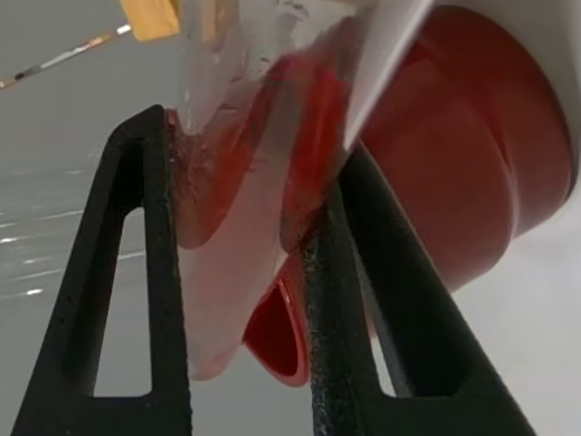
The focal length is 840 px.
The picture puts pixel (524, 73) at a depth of 22.1 cm.
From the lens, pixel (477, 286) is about 31.2 cm away.
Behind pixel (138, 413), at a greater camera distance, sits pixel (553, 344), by 20.5 cm.
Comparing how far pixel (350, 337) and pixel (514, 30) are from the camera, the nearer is pixel (350, 337).
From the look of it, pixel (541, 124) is 22.1 cm from the camera.
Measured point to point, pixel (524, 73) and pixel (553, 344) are 10.3 cm apart.
